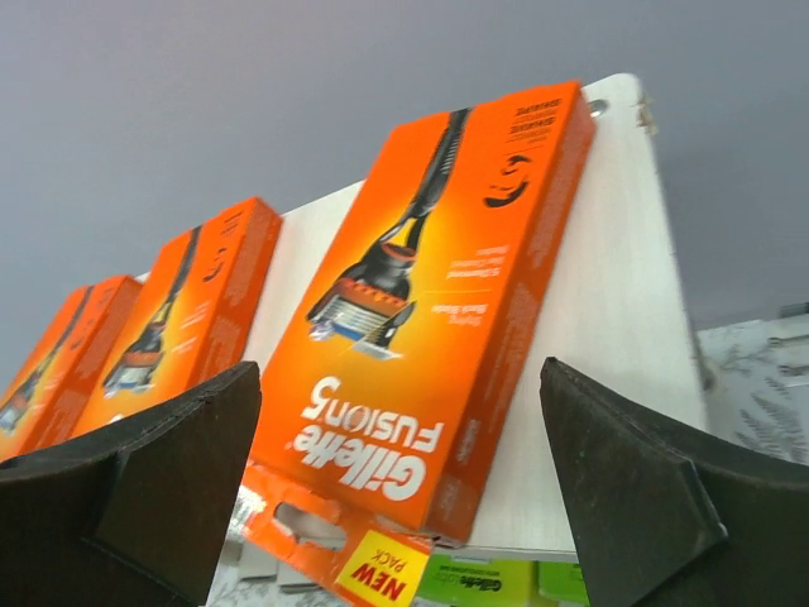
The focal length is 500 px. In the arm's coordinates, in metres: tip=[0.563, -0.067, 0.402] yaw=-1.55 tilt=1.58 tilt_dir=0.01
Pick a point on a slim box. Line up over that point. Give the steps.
Slim box: pixel (395, 369)
Going straight down, the gripper lands at: (422, 391)
Gap right in the picture: about -0.011 m
Gap up in the picture: about 0.011 m
Picture right, in the arm's axes = (cos(yaw), sin(yaw)) = (cos(-1.55), sin(-1.55)) = (0.021, -1.000)
Picture up, in the arm's axes = (-sin(yaw), cos(yaw)) = (1.000, 0.021)
Move = gap right * picture right + gap up * picture up = -0.011 * (0.021, -1.000) + 0.011 * (1.000, 0.021) = (0.011, 0.011) m
Target = tip + move = (0.563, -0.067) + (0.011, 0.011) = (0.574, -0.056) m
Distance to move = sqrt(0.011^2 + 0.011^2) = 0.016 m
Lined up before the move (within 0.02 m)? 0.016 < 0.02, so yes
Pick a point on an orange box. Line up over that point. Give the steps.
Orange box: pixel (186, 329)
Going straight down, the gripper lands at: (422, 391)
Gap right in the picture: about -0.145 m
Gap up in the picture: about 0.084 m
Picture right, in the arm's axes = (cos(yaw), sin(yaw)) = (cos(-1.55), sin(-1.55)) = (0.021, -1.000)
Picture up, in the arm's axes = (-sin(yaw), cos(yaw)) = (1.000, 0.021)
Move = gap right * picture right + gap up * picture up = -0.145 * (0.021, -1.000) + 0.084 * (1.000, 0.021) = (0.081, 0.147) m
Target = tip + move = (0.563, -0.067) + (0.081, 0.147) = (0.644, 0.080) m
Distance to move = sqrt(0.081^2 + 0.147^2) = 0.168 m
Lined up before the move (within 0.02 m)? 0.168 >= 0.02, so no
